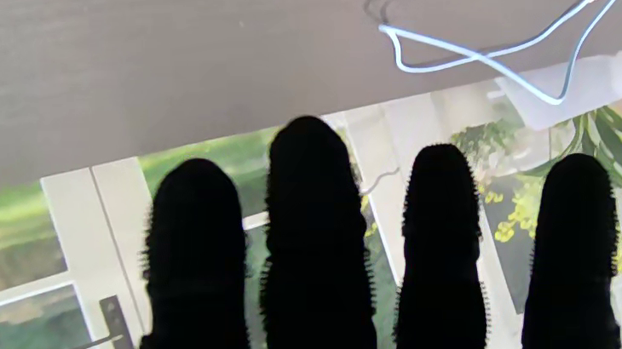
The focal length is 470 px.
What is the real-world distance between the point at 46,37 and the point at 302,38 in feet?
0.441

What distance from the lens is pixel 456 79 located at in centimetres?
48.9

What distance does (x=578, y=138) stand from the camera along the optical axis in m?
0.563

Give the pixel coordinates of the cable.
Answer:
(525, 48)

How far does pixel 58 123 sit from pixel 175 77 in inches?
3.43

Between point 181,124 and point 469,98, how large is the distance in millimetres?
334

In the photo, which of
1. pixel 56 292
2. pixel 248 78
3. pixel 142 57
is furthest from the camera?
pixel 56 292

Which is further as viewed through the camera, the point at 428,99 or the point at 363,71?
the point at 428,99

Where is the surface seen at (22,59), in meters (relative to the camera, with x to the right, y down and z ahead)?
(-0.136, -0.055, 0.258)

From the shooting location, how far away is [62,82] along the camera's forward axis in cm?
29.0

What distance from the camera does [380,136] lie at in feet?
1.792

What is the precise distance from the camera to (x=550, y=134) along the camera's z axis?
0.559 meters

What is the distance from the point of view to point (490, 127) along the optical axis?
55.4 centimetres

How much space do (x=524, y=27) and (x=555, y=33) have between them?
0.061 meters

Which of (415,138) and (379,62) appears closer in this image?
(379,62)

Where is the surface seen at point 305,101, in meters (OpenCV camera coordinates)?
(-0.002, -0.065, 0.433)

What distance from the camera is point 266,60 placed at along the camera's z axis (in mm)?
328

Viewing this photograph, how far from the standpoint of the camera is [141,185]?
1.665 ft
